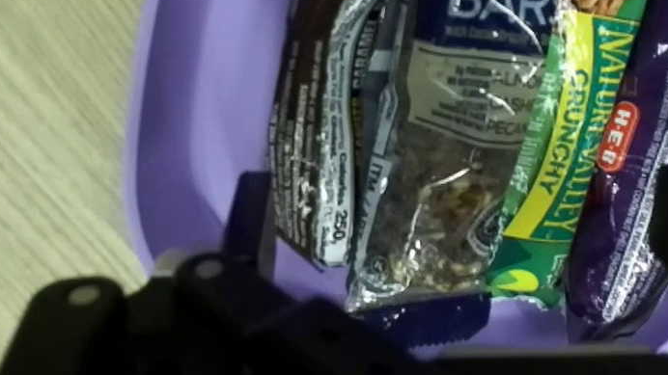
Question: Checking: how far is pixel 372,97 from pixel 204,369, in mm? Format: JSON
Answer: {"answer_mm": 91}

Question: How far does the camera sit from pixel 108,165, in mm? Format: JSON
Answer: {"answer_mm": 214}

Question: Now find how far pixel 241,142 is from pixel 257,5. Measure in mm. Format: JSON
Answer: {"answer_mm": 42}

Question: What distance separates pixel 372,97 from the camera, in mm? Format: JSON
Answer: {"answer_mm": 181}

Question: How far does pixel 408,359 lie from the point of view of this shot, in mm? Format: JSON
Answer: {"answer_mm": 87}

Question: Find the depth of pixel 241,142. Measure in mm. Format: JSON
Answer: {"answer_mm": 214}

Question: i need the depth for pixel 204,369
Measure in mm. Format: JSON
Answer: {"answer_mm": 112}

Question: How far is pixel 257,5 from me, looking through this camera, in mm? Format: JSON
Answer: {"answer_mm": 200}

